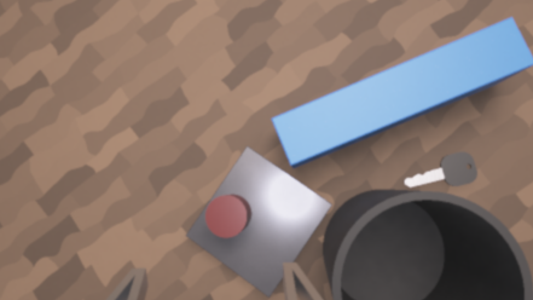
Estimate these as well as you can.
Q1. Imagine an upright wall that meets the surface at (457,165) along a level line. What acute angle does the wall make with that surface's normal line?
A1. around 0°

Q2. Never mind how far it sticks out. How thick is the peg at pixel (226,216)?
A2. around 3.1 centimeters

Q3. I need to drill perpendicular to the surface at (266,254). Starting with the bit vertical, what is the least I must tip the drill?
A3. around 0°

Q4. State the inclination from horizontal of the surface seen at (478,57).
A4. around 0°

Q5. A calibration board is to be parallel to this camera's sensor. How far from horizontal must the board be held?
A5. around 6°

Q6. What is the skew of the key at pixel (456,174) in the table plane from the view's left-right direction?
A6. around 14°

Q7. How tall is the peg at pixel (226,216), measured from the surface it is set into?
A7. around 3.1 centimeters

